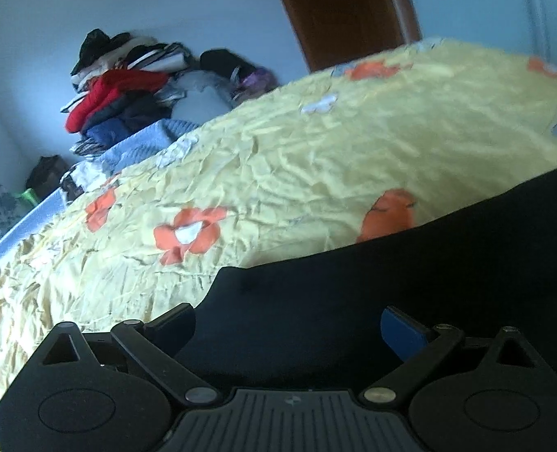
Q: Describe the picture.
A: A black gripper is held over dark cloth lying on a pale yellow patterned cover, with a pile of clothes in the background.
Q: How far back from the lens is the yellow bedcover near (295,165), in m? No need to be exact. Leave out the unit.
A: 0.33
Q: i need the depth for the brown door near (344,6)
Report lengths in m. No need to be exact. Leave out the unit.
A: 1.86
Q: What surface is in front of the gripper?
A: It is a bed-like surface with a pale yellow patterned cover.
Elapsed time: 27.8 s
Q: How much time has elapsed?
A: 27.8 s
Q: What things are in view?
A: Dark cloth, patterned yellow cover, pile of clothes, brown door, black gripper
